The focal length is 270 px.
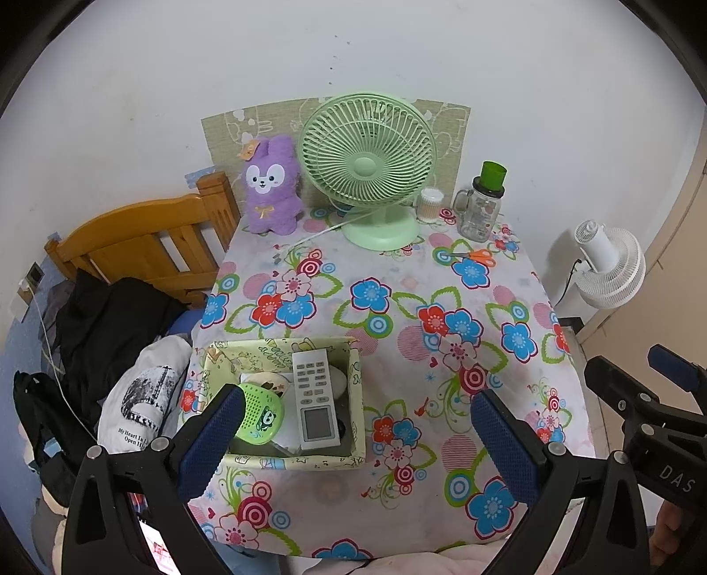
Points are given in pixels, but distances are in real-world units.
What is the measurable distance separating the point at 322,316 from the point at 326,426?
0.219 metres

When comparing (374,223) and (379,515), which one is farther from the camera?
(374,223)

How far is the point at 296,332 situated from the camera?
1.465 ft

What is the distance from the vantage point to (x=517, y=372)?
15.48 inches

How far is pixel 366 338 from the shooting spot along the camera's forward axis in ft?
1.441

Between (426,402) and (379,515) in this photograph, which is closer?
(379,515)

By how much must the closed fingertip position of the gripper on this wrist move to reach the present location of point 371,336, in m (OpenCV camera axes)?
(0.025, 0.011, 0.310)

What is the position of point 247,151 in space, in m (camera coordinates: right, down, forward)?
(-0.237, -0.342, 0.486)

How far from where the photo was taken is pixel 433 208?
58.3 cm

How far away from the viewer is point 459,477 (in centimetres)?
30.6

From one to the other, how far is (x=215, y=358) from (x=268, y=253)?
30.2 cm

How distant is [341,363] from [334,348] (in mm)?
33

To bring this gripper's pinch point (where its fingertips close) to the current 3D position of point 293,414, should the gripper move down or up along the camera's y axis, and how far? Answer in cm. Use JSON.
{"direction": "down", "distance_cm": 9.3}

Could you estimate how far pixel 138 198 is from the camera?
547 mm

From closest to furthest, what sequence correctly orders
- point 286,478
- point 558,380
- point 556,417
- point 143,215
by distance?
1. point 286,478
2. point 556,417
3. point 558,380
4. point 143,215

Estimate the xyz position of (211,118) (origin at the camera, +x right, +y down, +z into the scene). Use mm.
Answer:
(-322, -423, 430)

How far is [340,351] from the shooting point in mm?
347

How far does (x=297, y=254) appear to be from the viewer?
55.7cm

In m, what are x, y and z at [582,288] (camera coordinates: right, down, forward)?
(0.714, -0.066, 0.637)

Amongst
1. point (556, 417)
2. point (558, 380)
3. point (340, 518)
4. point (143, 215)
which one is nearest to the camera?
point (340, 518)

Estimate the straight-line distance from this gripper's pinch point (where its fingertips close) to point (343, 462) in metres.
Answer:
0.166

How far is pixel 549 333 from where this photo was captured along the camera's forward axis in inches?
17.07

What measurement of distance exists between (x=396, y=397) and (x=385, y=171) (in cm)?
33.6

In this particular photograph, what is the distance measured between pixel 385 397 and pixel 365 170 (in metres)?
0.338

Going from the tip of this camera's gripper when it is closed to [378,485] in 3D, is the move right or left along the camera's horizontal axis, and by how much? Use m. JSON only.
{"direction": "right", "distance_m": 0.030}

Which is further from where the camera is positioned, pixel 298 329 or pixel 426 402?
pixel 298 329

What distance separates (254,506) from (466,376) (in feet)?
1.230
